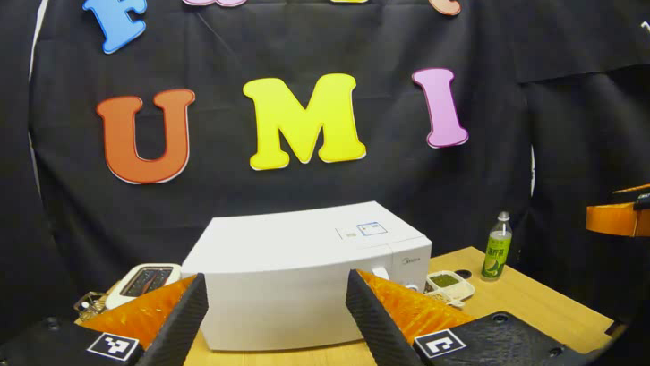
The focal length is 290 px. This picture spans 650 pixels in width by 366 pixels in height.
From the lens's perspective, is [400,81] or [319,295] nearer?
[319,295]

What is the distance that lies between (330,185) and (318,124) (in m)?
0.20

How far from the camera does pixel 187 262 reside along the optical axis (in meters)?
0.39

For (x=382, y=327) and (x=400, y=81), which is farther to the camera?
(x=400, y=81)

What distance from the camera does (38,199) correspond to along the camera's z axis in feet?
1.72

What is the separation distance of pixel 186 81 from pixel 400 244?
704mm

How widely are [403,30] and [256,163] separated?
0.69m

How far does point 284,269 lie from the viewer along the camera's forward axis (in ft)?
1.28

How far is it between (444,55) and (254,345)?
3.458ft

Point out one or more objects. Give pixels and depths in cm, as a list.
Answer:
- white microwave (285, 279): 39.4 cm
- tray (450, 285): 61.5 cm

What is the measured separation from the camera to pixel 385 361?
0.289ft

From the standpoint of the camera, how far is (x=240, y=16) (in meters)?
0.69

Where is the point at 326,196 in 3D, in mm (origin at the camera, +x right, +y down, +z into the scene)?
(5, 44, 824)

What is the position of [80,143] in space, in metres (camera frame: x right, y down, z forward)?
(-0.698, -0.109, 0.594)

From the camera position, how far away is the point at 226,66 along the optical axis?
706 millimetres

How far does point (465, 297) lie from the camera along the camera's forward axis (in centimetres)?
55.7

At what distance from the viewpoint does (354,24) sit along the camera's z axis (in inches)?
30.70

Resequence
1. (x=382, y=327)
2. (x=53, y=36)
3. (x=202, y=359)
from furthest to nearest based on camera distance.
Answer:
1. (x=53, y=36)
2. (x=202, y=359)
3. (x=382, y=327)
